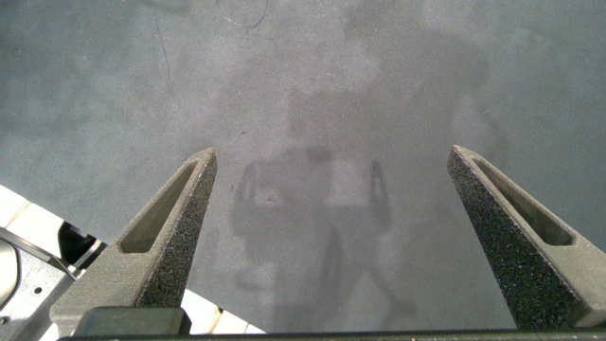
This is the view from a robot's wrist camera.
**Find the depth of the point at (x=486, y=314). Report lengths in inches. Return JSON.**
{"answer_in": 10.4}

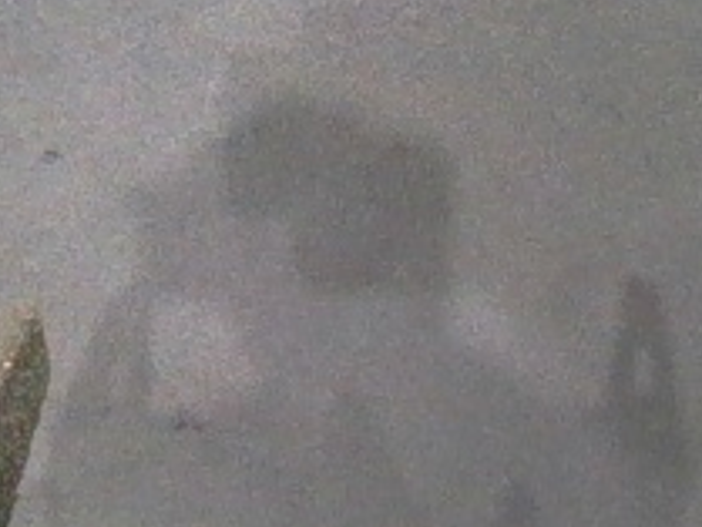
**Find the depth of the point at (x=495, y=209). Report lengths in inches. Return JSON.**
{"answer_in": 8.6}

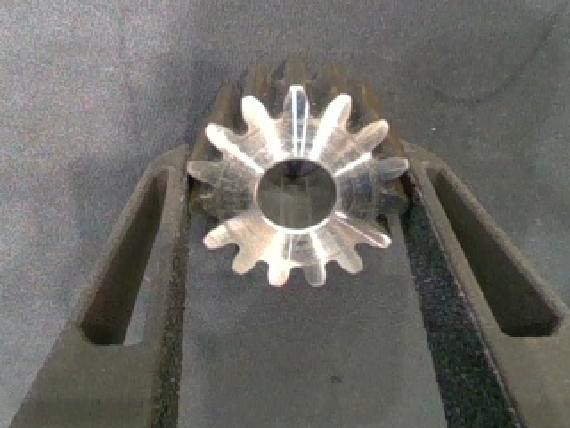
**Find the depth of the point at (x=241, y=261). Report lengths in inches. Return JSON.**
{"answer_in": 4.5}

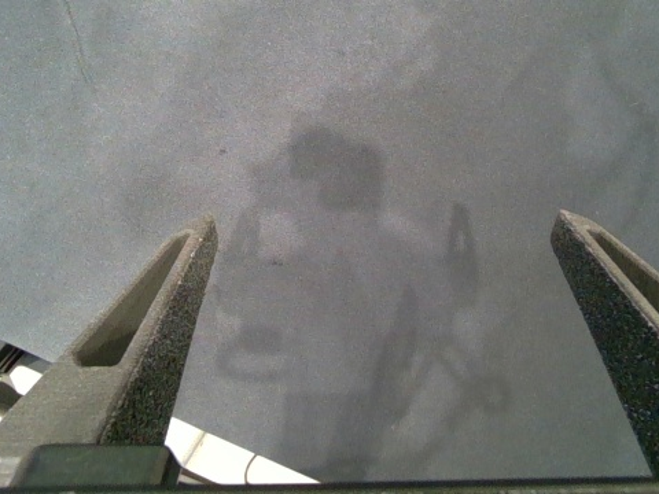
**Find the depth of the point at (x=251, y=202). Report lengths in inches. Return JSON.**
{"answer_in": 8.5}

